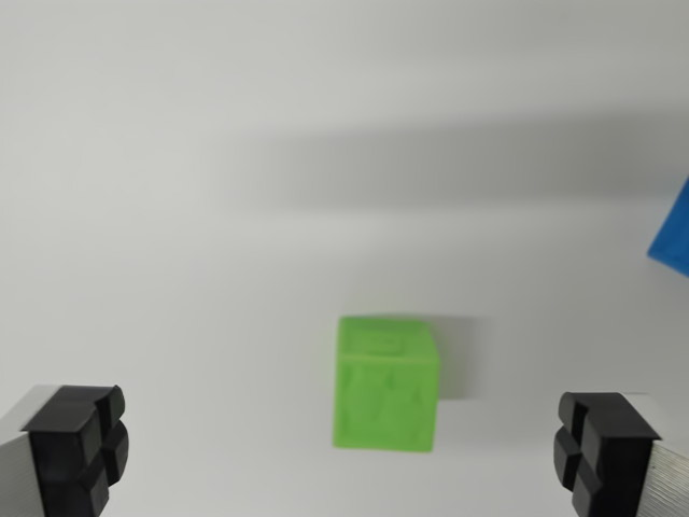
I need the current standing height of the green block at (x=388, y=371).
Approximately 2.1 inches.
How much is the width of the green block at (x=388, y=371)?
Approximately 2.0 inches.
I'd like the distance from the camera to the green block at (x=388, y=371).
Approximately 11.0 inches.
